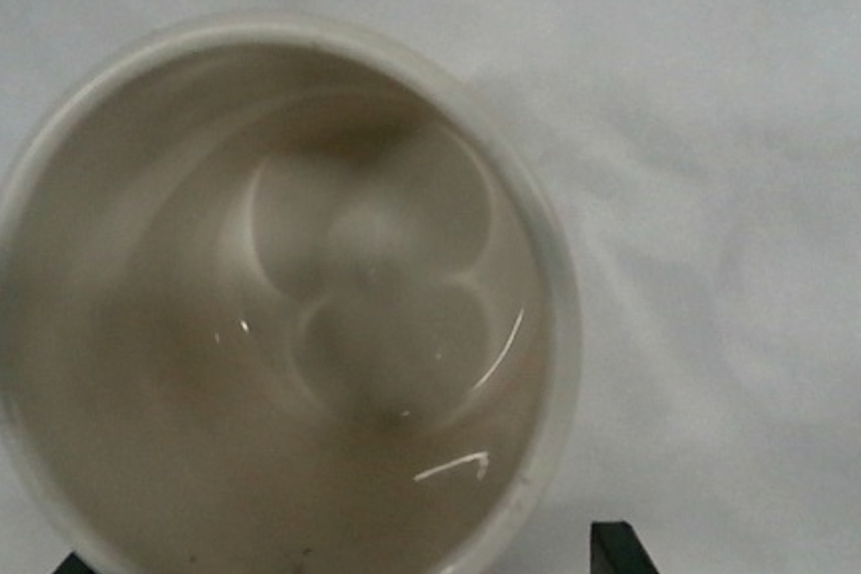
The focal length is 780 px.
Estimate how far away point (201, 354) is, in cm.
16.2
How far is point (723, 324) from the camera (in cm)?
18.0
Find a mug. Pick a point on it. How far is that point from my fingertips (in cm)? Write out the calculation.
Where the fingertips would meet: pixel (363, 538), depth ≈ 16.4 cm
Mug: pixel (269, 334), depth ≈ 18.0 cm
Ahead = object depth - fingertip depth = 18.0 - 16.4 = 1.6 cm
Right of the fingertips ≈ -2.3 cm
Down from the fingertips ≈ -4.2 cm
Distance = √(ahead² + right² + down²) = √(1.6² + (-2.3)² + (-4.2)²) = 5.0 cm
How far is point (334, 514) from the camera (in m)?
0.149
